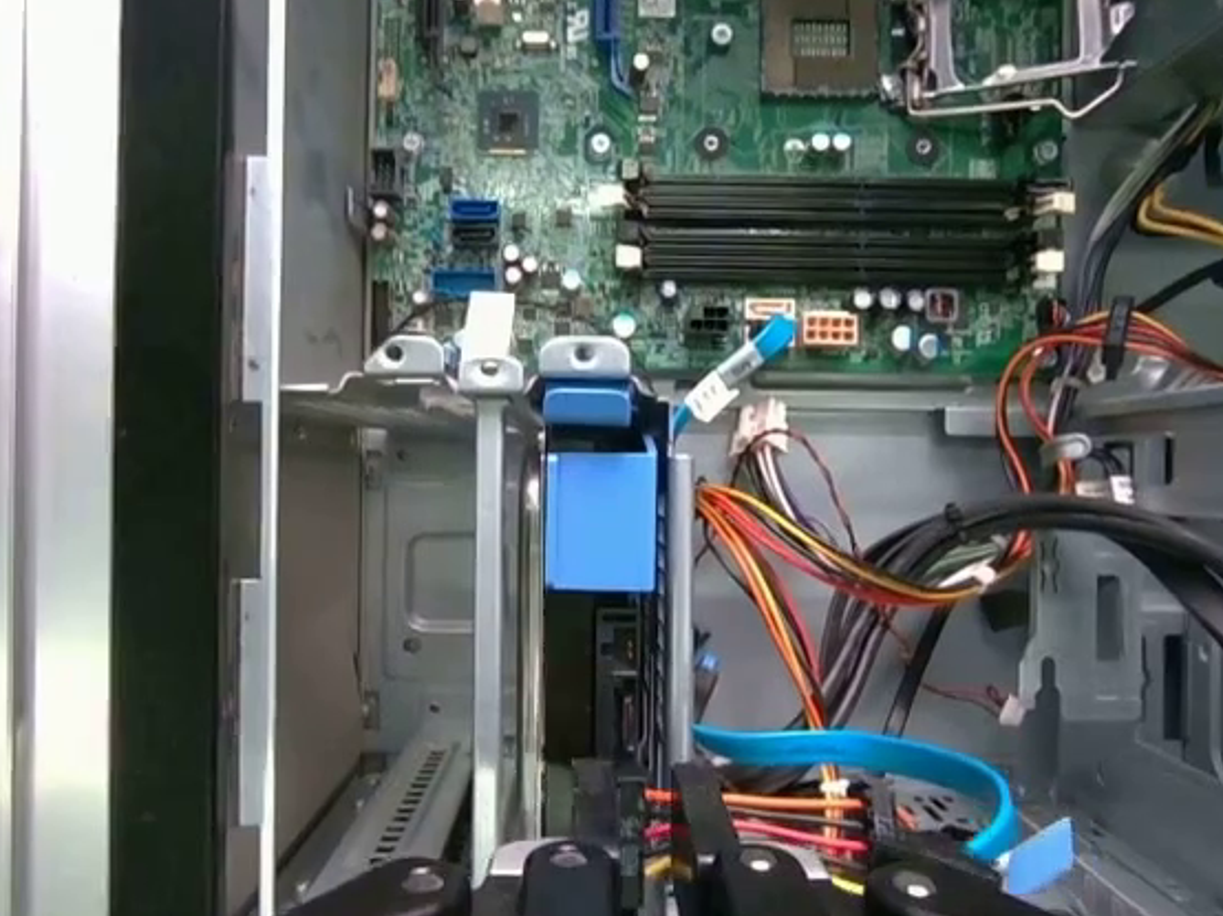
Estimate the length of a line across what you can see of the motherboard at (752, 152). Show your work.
True size ≈ 24.1 cm
Opposite edges: (371, 152), (1060, 152)
Size in pixels = 1060 - 371 = 689 px
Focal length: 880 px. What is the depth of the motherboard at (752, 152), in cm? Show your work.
Depth = focal length · true size / size in pixels = 880 · 24.1 / 689 = 30.8 cm
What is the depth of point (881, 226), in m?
0.302
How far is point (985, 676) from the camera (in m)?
0.320
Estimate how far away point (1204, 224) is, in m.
0.258
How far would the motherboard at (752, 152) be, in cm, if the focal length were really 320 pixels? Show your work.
Depth = focal length · true size / size in pixels = 320 · 24.1 / 689 = 11.2 cm
